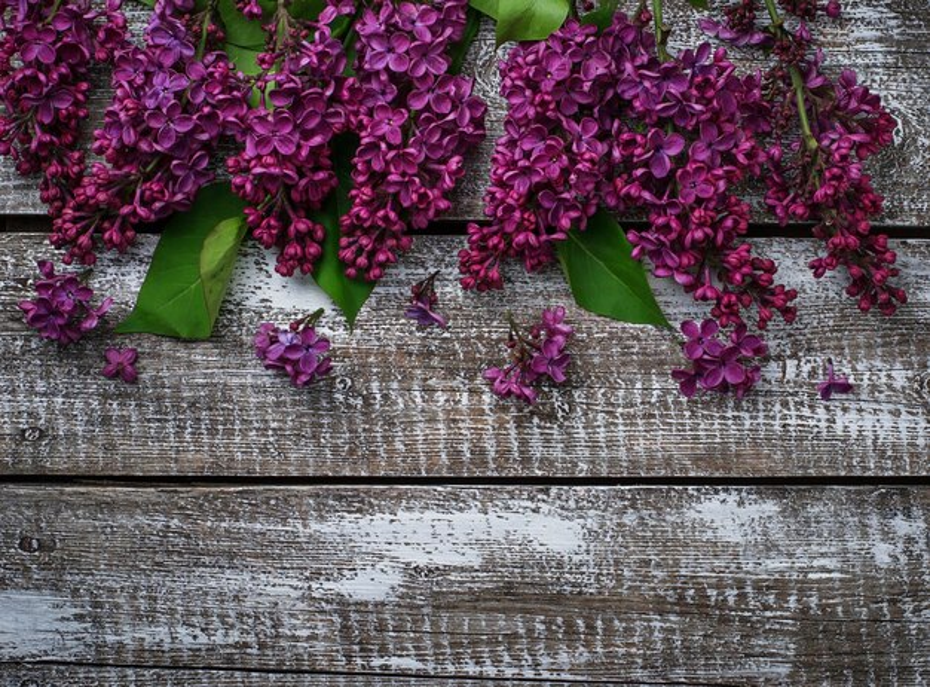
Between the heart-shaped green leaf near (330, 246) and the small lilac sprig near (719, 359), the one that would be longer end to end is the heart-shaped green leaf.
